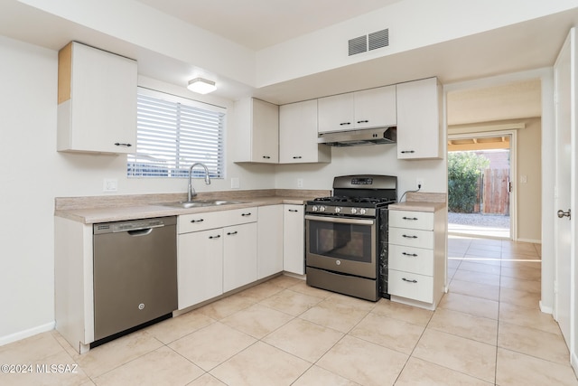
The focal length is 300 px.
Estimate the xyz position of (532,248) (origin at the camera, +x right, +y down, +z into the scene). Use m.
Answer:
(4.09, 0.92, 5.04)

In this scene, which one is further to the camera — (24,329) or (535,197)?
(535,197)

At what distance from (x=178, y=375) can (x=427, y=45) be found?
8.94 ft

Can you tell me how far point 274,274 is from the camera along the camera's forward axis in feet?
11.2

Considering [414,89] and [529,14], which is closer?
[529,14]

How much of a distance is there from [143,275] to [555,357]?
278 cm

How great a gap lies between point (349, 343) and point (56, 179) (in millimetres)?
2475

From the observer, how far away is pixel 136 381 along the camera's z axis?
65.4 inches

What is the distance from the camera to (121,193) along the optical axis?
2.64 metres

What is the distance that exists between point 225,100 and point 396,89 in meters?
1.93

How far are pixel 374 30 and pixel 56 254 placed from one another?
3019 millimetres

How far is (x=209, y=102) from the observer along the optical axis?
3.41 metres

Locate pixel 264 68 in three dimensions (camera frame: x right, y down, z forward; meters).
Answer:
(-0.26, -1.30, 3.12)

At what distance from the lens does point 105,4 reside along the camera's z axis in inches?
79.7

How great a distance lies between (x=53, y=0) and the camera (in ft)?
5.92

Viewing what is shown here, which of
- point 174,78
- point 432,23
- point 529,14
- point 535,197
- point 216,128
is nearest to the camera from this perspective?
point 529,14

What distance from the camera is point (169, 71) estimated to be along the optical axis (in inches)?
106

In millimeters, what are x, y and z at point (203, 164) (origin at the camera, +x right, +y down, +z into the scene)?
(-900, -295, 3164)

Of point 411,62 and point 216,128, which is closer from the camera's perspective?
point 411,62

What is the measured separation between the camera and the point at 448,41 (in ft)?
6.92

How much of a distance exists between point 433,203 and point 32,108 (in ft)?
11.1

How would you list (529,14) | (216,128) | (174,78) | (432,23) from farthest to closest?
1. (216,128)
2. (174,78)
3. (432,23)
4. (529,14)

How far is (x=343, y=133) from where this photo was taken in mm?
3248
